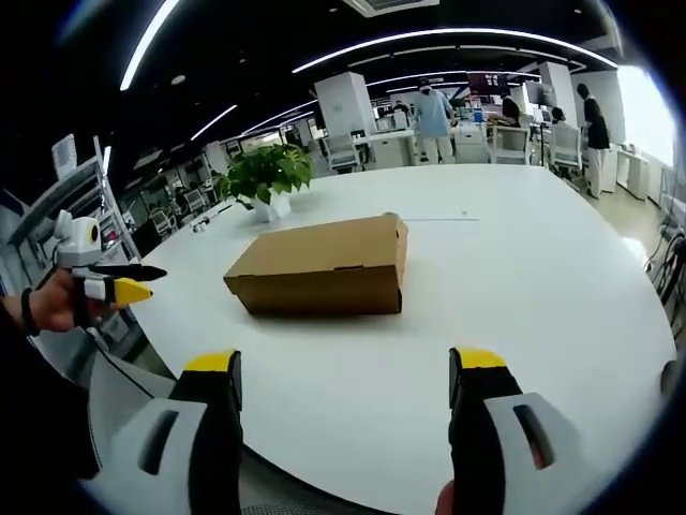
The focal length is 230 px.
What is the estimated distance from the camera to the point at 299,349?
30.9cm

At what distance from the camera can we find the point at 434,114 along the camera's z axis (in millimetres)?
2084

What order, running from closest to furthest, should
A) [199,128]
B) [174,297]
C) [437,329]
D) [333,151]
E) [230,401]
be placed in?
[230,401], [437,329], [174,297], [333,151], [199,128]

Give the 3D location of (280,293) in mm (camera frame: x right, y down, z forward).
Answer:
(-102, 64, 347)

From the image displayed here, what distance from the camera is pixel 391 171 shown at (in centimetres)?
103.8

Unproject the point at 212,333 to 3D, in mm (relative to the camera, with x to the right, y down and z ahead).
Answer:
(-262, 159, 377)

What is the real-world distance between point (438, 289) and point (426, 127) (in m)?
2.611

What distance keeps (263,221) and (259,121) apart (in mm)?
6199

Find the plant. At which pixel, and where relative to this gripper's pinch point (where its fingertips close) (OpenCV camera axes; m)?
[268,174], offset (-0.272, -0.329, 0.588)

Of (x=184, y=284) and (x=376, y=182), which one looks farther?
(x=376, y=182)

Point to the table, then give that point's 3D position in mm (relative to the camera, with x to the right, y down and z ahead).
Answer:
(536, 290), at (308, 59, 261)

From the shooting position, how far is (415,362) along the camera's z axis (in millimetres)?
246

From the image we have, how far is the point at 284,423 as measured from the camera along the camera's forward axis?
8.26 inches

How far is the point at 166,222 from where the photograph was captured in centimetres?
450.9

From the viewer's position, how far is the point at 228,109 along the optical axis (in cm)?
421.9

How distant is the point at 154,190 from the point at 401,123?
22.051 ft

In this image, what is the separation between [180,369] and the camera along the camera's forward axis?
0.988 feet

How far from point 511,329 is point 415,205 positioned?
18.40 inches

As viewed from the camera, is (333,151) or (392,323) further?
(333,151)
